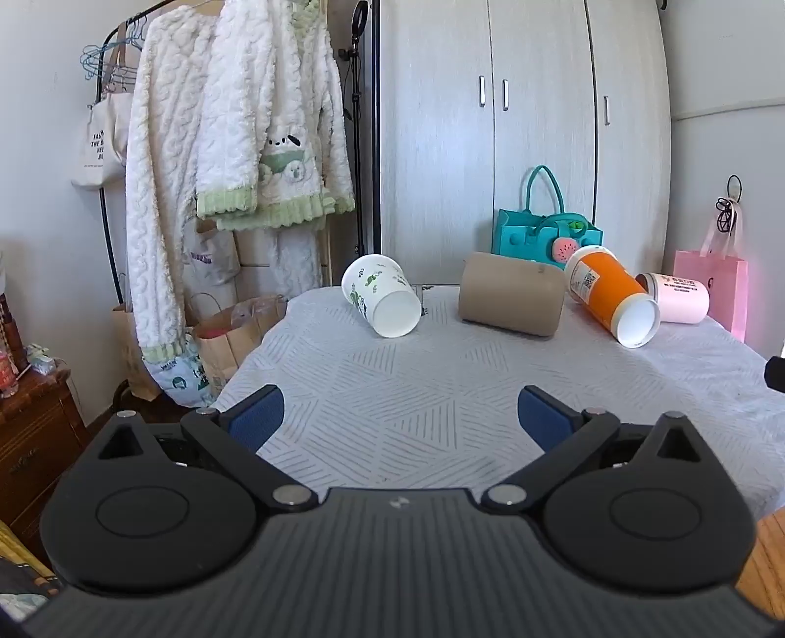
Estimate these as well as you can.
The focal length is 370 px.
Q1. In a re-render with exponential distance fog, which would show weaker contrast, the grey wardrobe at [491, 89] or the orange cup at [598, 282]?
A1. the grey wardrobe

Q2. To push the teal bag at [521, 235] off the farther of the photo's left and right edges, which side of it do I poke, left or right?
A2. right

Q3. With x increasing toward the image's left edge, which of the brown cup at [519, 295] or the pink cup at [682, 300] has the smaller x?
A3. the pink cup

